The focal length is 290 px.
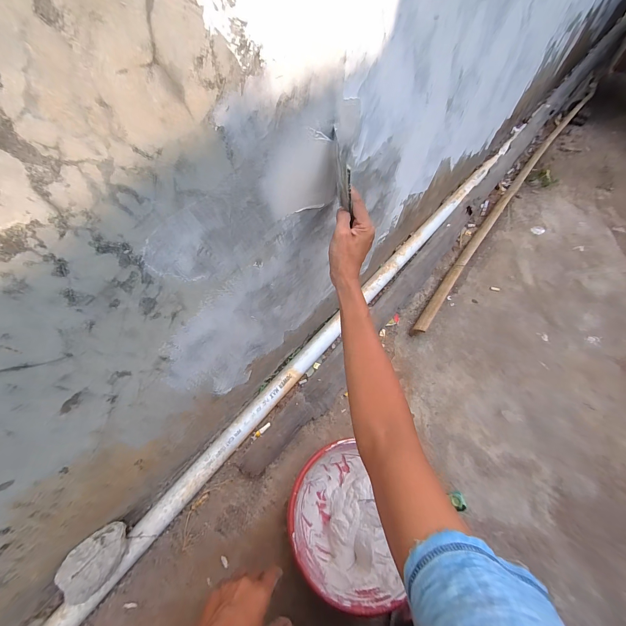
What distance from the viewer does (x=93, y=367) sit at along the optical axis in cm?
31.6

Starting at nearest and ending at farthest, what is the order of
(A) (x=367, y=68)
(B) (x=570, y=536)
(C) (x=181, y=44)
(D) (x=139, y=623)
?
(C) (x=181, y=44) < (A) (x=367, y=68) < (D) (x=139, y=623) < (B) (x=570, y=536)

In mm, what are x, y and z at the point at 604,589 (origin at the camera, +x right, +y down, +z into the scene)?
(552, 524, 558)

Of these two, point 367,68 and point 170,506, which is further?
point 170,506

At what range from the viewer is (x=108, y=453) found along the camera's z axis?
0.422 metres

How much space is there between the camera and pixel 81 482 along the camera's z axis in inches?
16.21

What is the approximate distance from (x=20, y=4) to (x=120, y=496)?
24.63 inches

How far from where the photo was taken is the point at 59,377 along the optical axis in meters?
0.293

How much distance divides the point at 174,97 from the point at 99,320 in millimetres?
213

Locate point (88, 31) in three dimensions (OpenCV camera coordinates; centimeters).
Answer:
(-13.6, -17.1, 17.9)

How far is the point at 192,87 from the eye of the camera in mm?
238

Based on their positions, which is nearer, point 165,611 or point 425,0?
point 425,0

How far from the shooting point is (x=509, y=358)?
2.630 feet

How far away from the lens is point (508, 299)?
89.4 centimetres

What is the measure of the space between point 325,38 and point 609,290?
1077mm

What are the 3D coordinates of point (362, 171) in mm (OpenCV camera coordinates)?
(87, -248, 514)

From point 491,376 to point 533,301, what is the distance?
0.309 m

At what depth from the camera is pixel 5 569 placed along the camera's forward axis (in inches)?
15.50

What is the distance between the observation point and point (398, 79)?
1.457 ft

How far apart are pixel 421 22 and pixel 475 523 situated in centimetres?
88.2

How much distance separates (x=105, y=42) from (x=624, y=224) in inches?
60.10

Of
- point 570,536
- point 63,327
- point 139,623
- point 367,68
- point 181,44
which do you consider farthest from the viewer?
point 570,536

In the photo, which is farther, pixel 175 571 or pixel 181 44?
pixel 175 571
